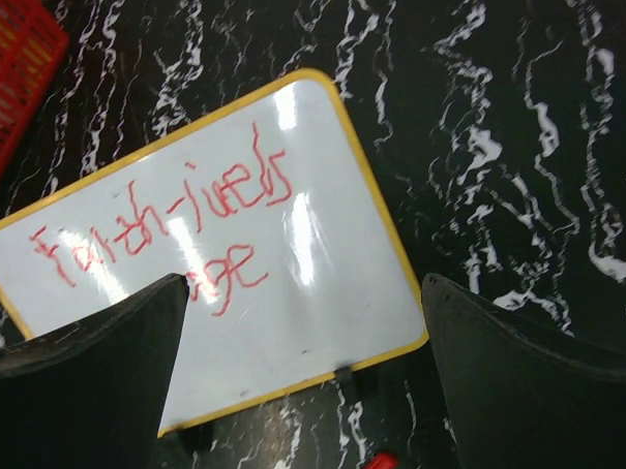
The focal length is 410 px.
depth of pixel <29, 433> 2.5 in
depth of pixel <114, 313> 4.2 in
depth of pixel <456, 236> 13.6 in
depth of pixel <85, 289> 11.9 in
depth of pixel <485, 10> 16.1 in
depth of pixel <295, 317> 11.8 in
